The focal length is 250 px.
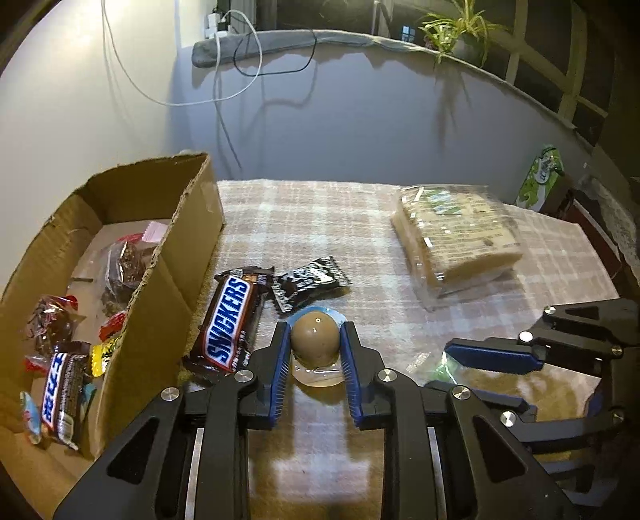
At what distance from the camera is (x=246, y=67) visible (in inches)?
16.63

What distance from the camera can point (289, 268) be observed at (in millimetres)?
173

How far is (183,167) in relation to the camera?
0.17 m

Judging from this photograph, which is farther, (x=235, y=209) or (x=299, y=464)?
(x=235, y=209)

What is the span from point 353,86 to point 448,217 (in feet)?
1.65

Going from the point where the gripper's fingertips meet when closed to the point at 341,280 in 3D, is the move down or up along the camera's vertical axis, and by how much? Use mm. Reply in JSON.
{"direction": "up", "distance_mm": 26}

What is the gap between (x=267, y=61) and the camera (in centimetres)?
41.8

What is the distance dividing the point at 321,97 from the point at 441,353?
0.60m

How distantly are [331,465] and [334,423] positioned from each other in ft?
0.08

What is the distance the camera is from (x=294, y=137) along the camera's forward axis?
0.58 meters

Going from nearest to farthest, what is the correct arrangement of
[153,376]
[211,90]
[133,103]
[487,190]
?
[153,376] → [487,190] → [133,103] → [211,90]

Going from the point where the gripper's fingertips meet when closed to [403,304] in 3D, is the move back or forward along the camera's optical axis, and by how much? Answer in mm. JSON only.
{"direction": "forward", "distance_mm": 27}

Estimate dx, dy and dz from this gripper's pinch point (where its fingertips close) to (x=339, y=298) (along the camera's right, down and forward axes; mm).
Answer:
(16, -14, 29)

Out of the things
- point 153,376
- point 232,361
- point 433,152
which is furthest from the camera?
point 433,152

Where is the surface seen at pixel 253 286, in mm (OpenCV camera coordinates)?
(-37, 12, 143)

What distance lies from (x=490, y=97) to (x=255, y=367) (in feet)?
2.68

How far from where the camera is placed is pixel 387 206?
22.7 cm

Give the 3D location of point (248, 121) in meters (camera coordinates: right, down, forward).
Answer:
(-0.172, -0.373, 0.540)

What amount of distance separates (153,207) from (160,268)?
0.453ft

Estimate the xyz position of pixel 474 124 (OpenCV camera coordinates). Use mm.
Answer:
(463, -413, 516)

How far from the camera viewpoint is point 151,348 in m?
0.09

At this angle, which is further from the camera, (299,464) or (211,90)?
(211,90)

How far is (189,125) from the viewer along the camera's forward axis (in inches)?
20.68

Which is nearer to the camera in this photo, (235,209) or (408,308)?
(408,308)

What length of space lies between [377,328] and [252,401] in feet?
0.32

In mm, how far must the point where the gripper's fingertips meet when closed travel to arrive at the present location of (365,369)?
49

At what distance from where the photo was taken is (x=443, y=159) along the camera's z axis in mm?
621
